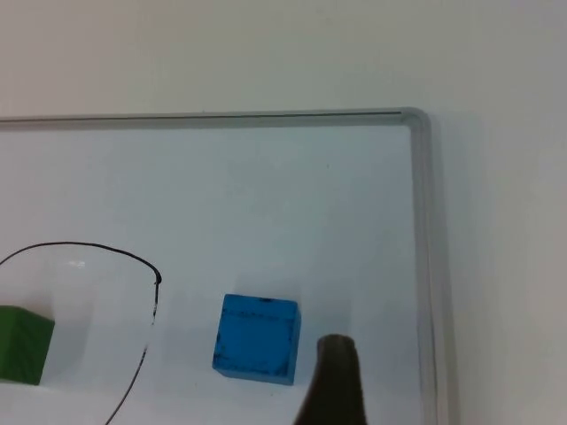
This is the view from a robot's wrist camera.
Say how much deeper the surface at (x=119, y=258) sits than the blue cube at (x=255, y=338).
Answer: About 4 inches
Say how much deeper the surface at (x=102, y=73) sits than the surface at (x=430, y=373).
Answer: About 6 inches
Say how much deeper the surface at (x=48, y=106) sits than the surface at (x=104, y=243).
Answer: About 3 inches
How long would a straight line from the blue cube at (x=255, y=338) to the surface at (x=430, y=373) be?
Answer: About 5 inches
